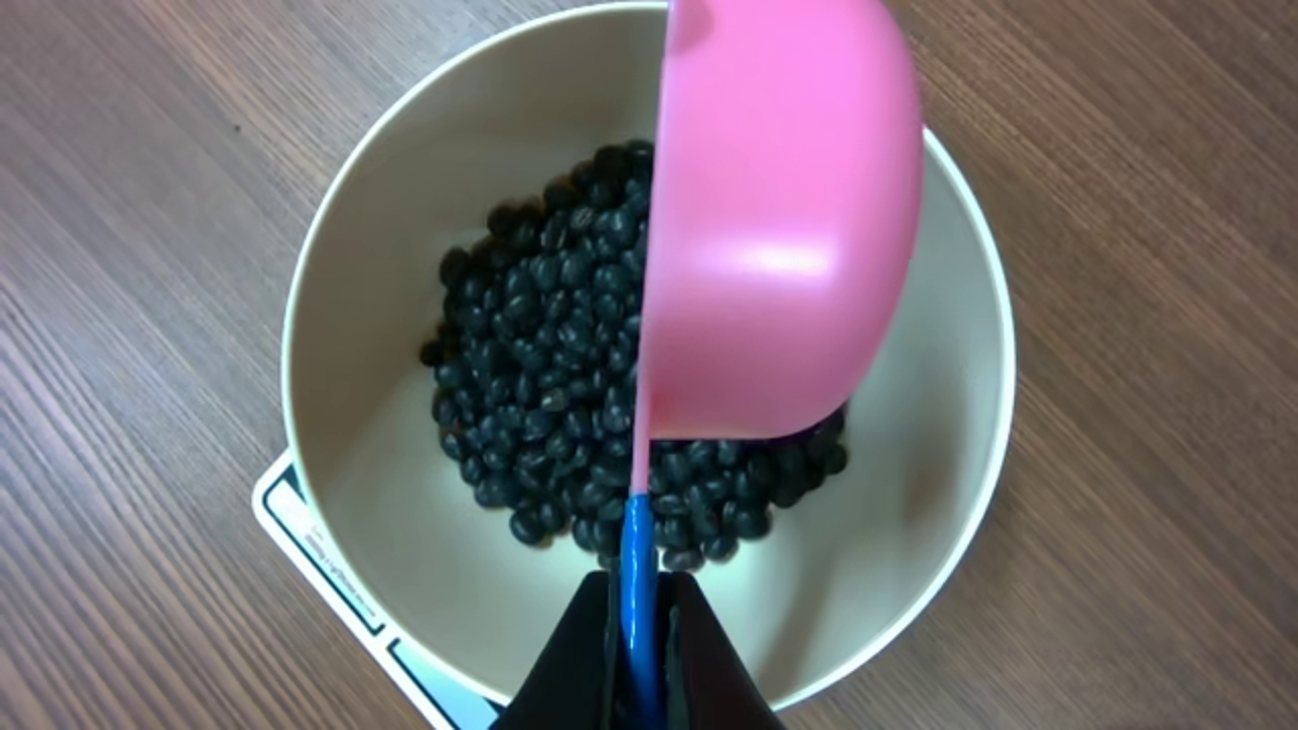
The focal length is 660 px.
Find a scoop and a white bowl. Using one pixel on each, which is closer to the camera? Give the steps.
Scoop: at (791, 122), depth ≈ 8.8 cm
White bowl: at (542, 94), depth ≈ 17.5 cm
Compare the depths: 8.8 < 17.5
Closer: scoop
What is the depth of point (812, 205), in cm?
8.8
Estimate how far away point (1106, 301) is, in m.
0.24
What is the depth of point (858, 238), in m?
0.09
